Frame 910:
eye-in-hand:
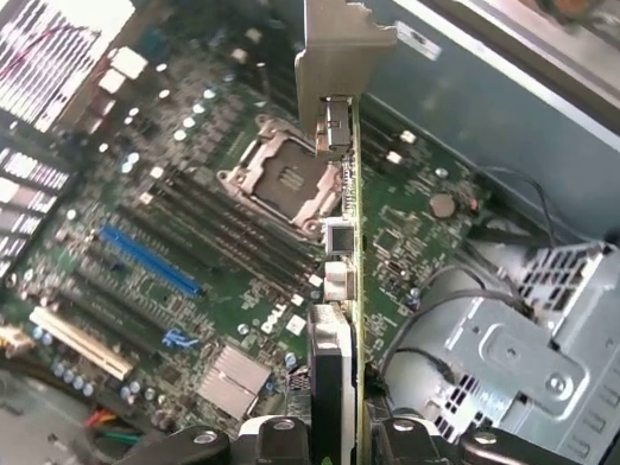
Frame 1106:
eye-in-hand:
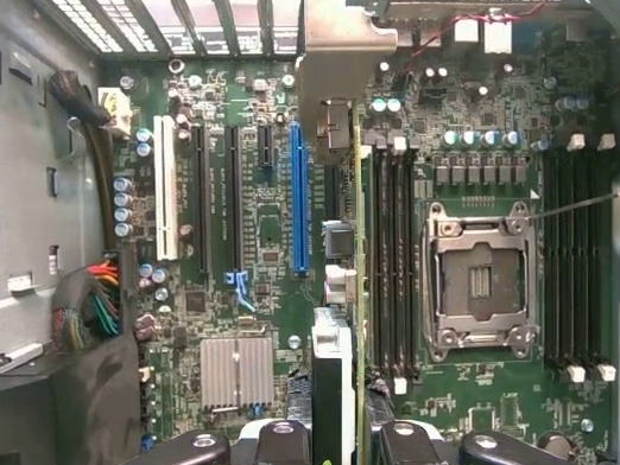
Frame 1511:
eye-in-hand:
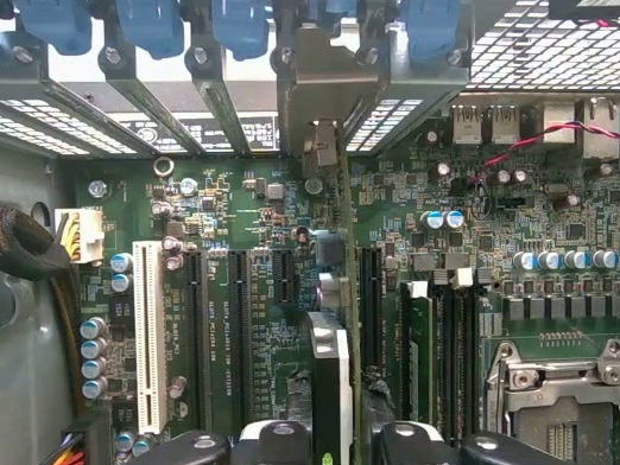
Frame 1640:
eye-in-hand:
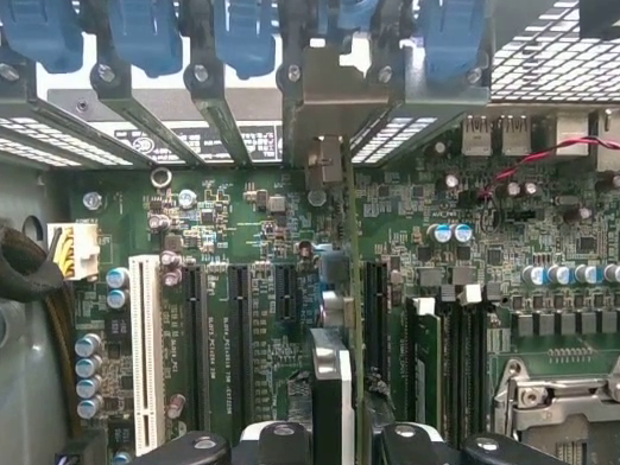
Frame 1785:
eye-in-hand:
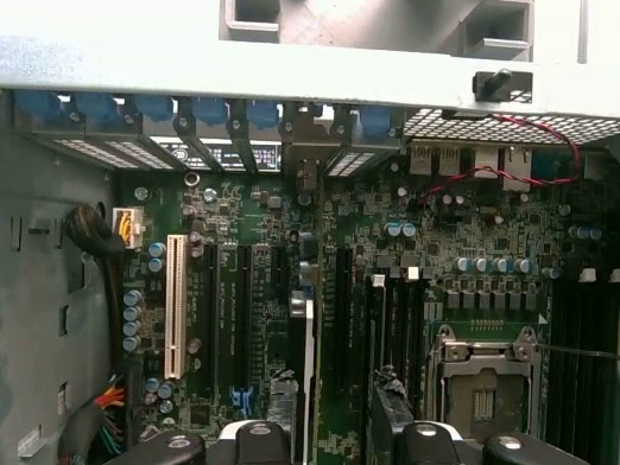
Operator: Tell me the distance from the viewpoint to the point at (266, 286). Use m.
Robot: 0.293 metres.
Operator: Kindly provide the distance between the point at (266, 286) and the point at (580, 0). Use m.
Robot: 0.294 metres.
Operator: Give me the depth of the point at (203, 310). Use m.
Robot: 0.289 metres.
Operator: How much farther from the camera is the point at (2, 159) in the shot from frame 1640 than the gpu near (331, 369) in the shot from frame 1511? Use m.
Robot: 0.039 metres.
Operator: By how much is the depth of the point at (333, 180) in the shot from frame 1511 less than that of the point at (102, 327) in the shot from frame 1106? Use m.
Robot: 0.034 metres.
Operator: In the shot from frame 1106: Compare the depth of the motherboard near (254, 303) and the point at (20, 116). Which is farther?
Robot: The motherboard near (254, 303).
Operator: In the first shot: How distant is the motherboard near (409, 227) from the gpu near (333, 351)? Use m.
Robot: 0.267 metres.
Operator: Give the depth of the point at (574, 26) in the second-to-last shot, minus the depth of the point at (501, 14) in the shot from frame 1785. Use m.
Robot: -0.173 metres.
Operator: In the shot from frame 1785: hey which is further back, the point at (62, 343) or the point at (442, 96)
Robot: The point at (62, 343).
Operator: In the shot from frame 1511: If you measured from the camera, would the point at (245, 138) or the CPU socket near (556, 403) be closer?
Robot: The point at (245, 138).
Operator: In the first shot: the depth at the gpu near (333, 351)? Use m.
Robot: 0.127 metres.
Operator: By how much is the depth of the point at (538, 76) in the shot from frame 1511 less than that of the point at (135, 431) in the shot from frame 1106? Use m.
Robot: 0.085 metres.
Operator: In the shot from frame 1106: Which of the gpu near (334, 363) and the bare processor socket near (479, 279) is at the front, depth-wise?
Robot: The gpu.
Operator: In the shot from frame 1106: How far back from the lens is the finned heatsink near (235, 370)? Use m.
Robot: 0.289 metres.
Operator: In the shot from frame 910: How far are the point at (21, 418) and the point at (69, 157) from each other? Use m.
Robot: 0.193 metres.
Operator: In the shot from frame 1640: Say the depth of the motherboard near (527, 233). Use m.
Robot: 0.220 metres.
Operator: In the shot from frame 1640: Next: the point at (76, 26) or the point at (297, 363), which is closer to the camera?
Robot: The point at (76, 26).
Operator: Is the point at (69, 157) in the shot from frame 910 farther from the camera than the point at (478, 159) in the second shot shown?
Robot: Yes.
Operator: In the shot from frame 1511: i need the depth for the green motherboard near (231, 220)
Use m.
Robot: 0.221 metres.
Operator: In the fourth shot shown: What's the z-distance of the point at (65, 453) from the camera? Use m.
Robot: 0.187 metres.
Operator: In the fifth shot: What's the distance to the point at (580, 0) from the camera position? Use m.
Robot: 0.329 metres.
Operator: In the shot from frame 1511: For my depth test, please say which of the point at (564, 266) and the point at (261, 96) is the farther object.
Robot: The point at (564, 266).
